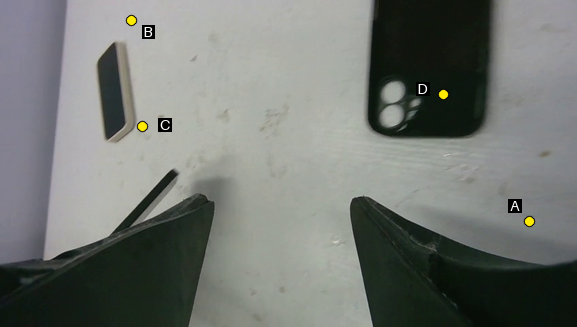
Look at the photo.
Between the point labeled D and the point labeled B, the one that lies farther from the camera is the point labeled B.
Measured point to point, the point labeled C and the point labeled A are 43.9 cm apart.
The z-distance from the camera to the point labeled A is 17.1 cm.
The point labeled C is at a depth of 42.2 cm.
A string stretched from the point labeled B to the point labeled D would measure 46.6 cm.
